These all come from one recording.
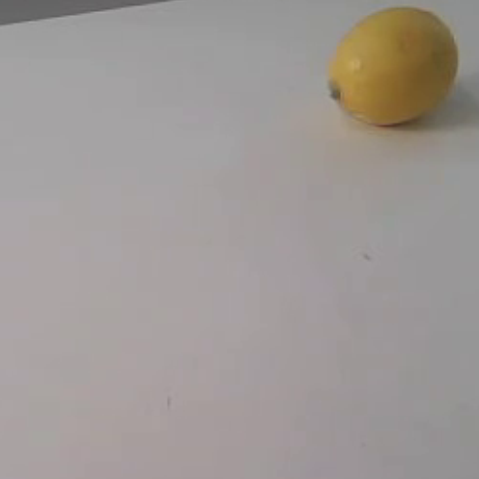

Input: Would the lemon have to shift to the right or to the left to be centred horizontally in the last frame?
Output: Left.
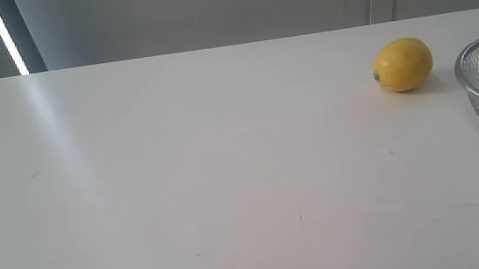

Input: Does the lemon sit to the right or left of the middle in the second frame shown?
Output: Right.
